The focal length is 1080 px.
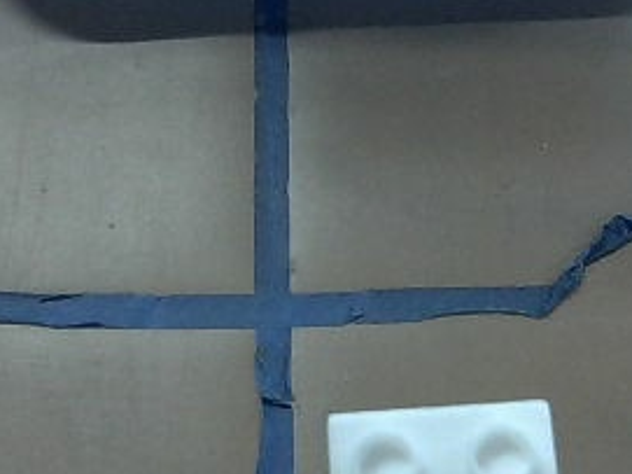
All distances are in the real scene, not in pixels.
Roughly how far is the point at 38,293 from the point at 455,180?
12.2 centimetres

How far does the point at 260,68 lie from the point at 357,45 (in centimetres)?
3.2

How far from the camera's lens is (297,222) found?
1.018 ft

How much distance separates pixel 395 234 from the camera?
309mm

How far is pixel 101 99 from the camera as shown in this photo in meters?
0.33

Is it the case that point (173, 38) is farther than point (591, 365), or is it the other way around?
point (173, 38)

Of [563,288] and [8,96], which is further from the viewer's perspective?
[8,96]

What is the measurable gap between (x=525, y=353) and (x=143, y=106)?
0.439 ft

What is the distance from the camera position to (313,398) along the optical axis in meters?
0.29

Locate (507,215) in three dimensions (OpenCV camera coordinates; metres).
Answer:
(0.056, -0.006, 0.312)

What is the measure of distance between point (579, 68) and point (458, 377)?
0.356ft

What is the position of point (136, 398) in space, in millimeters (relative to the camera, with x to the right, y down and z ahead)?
(-47, 42, 289)

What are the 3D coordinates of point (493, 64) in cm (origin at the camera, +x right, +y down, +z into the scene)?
(5.5, -5.4, 33.3)

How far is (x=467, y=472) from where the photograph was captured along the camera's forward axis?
0.15 metres

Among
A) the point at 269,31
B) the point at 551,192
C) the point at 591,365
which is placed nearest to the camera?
the point at 591,365

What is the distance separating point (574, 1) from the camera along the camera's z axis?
34.3 cm

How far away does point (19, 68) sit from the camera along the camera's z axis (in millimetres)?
330

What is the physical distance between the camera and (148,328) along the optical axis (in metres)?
0.30

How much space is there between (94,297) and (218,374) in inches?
1.61

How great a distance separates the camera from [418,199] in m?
0.31

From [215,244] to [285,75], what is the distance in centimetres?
5.9

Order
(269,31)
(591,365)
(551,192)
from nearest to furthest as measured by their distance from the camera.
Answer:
(591,365) → (551,192) → (269,31)
